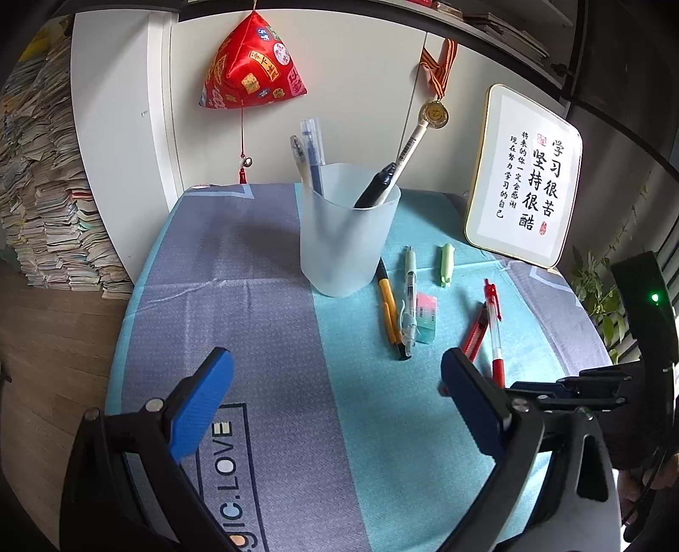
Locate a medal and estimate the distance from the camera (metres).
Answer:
(433, 113), 0.476 metres

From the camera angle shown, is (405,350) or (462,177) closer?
(405,350)

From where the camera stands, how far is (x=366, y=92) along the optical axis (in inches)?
17.42

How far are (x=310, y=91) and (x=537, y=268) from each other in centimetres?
52.2

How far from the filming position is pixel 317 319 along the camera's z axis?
21.5 centimetres

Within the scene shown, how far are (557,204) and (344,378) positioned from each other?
0.387 metres

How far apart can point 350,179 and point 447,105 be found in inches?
18.37

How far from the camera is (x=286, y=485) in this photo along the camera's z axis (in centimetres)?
12.2

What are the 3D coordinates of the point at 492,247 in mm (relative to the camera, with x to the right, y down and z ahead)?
(210, -41, 318)

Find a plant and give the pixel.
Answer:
[601, 289]

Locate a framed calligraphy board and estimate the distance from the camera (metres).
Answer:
(526, 181), 0.278 metres

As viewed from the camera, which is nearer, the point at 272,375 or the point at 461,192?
the point at 272,375

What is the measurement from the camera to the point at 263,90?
1.094ft

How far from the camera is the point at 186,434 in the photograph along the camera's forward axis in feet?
0.205

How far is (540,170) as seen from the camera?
0.269 metres

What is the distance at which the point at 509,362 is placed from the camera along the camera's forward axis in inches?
8.04

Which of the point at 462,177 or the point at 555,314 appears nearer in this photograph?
the point at 555,314

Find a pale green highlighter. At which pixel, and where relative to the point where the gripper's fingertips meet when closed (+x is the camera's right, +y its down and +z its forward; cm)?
[445, 263], offset (11.5, -4.9, 13.9)

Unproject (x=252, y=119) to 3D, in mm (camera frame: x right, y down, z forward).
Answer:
(-184, -328, 448)

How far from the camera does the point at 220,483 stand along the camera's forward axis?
113mm

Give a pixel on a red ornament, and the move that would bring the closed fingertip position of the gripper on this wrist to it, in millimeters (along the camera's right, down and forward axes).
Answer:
(250, 69), offset (-129, -333, 137)

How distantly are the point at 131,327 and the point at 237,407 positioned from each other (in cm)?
12.4

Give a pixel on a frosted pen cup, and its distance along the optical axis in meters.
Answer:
(348, 238), 0.187 meters
